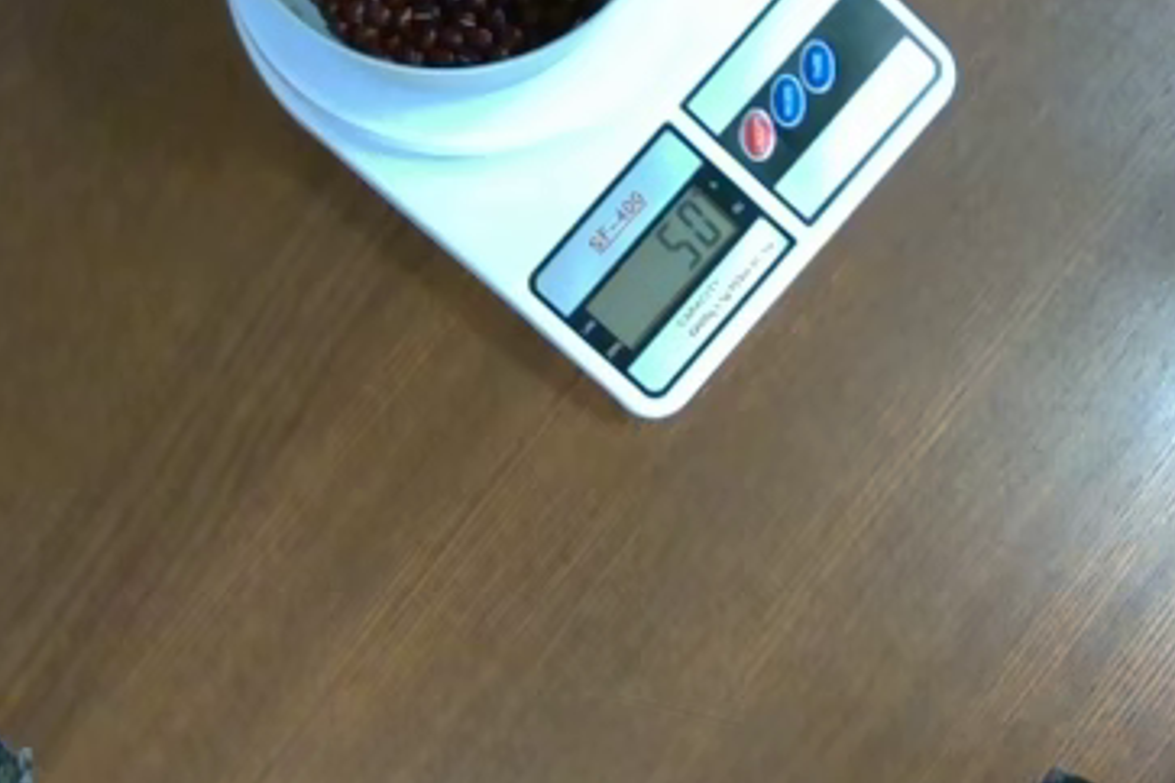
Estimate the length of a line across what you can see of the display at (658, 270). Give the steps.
True span ≈ 5.2 cm
Endpoints: (608, 331), (715, 205)
Apparent span = √((715 − 608)² + (331 − 205)²) = 165 px
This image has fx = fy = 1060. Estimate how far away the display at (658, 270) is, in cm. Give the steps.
Depth = focal length × true span ÷ apparent span = 1060 × 5.2 ÷ 165 = 33.4 cm
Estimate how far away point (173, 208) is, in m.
0.350
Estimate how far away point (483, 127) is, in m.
0.313
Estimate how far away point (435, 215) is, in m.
0.325
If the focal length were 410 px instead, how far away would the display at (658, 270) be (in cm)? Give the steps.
Depth = focal length × true span ÷ apparent span = 410 × 5.2 ÷ 165 = 12.9 cm
